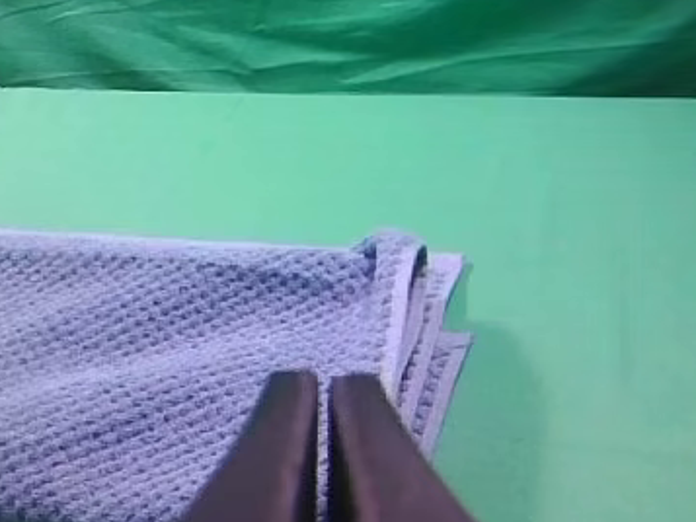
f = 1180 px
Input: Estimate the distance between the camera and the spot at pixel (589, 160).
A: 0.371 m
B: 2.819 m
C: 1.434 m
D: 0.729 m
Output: D: 0.729 m
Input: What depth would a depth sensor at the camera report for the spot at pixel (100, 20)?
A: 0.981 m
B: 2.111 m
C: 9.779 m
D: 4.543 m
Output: A: 0.981 m
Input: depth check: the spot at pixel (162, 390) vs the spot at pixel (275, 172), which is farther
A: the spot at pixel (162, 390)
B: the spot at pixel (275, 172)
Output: B: the spot at pixel (275, 172)
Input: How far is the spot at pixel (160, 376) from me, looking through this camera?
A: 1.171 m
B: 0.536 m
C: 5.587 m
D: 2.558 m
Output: B: 0.536 m
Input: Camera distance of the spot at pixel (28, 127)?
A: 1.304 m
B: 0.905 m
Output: B: 0.905 m
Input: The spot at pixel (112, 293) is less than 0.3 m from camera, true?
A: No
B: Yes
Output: A: No
